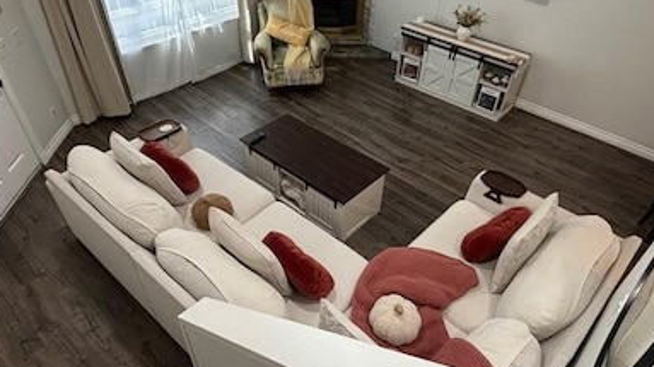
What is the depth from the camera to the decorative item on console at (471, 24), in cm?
439.5
